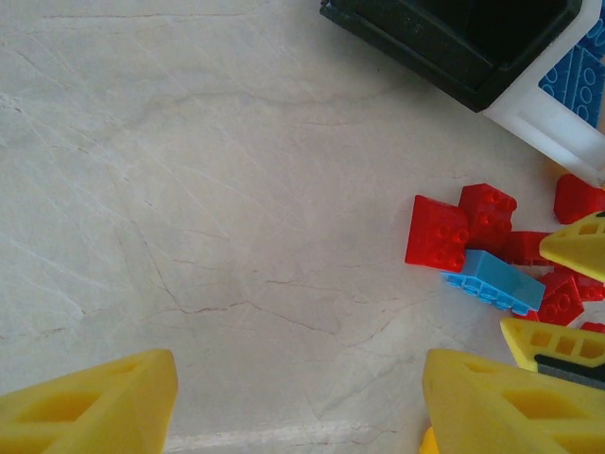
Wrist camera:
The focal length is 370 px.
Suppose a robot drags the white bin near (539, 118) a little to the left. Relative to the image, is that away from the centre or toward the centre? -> toward the centre
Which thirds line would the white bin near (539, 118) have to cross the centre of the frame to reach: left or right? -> left
